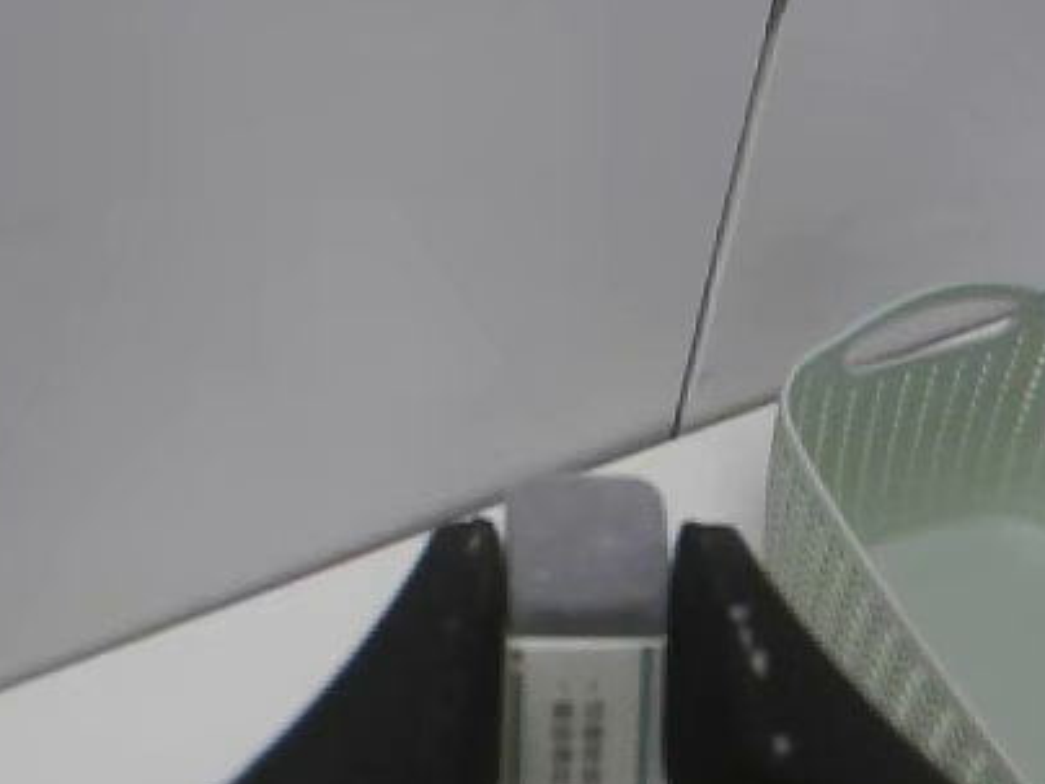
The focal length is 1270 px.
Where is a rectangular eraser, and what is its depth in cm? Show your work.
Position in the image: (588, 557)
Opposite edges: (508, 556), (666, 556)
Size in pixels = 666 - 508 = 158 px
Actual size ~ 1.4 cm
Distance from the camera = focal length * actual size / size in pixels = 1270 * 1.4 / 158 = 11.3 cm
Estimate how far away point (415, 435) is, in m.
0.396
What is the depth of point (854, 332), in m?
0.378
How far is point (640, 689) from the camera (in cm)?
11.0
